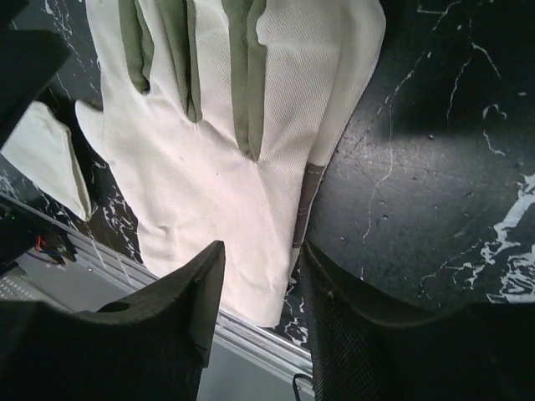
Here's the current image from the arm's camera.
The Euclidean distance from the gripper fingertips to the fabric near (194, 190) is 8.9 centimeters.
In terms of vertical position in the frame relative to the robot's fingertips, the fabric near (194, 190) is further up.
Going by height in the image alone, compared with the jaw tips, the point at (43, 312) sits lower.
